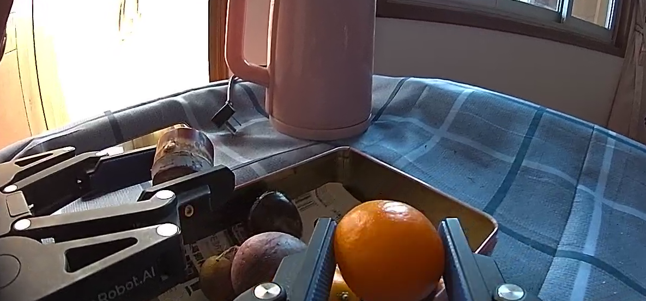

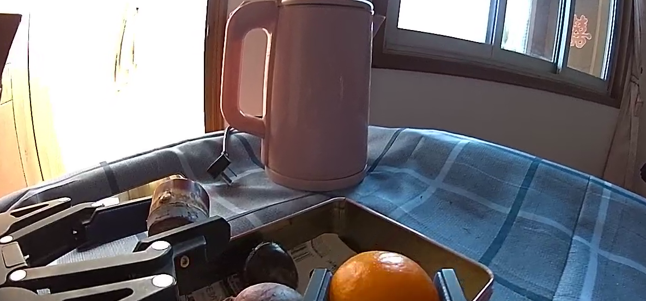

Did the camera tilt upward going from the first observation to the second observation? yes
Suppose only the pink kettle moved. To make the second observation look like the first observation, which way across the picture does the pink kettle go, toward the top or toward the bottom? toward the top
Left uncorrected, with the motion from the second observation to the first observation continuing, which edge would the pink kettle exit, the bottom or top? top
